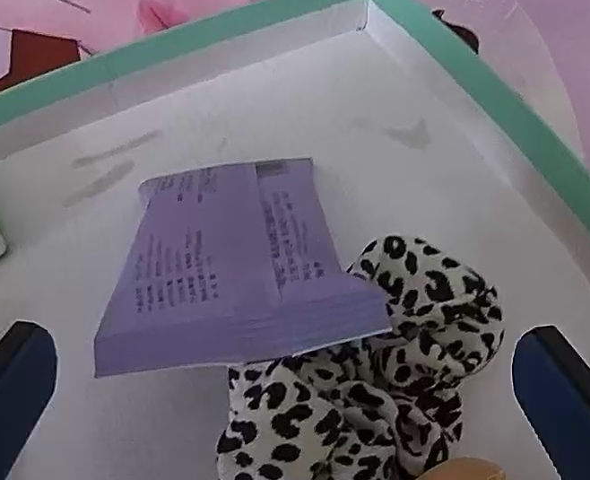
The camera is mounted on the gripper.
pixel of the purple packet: [226, 269]
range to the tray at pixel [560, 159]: 175 mm
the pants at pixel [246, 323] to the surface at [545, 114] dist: not in this picture
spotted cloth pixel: [360, 422]
